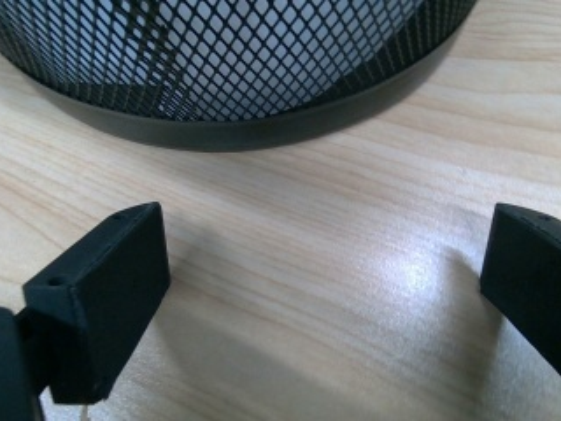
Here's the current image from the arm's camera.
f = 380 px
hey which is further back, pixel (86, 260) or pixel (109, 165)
Pixel (109, 165)
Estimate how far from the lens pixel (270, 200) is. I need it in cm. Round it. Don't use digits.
Eleven centimetres
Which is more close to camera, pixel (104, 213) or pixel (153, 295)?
Pixel (153, 295)
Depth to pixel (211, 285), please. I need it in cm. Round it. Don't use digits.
Ten centimetres
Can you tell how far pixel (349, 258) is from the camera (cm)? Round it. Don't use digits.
Ten centimetres
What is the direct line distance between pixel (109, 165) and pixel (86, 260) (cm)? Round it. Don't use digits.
Six centimetres
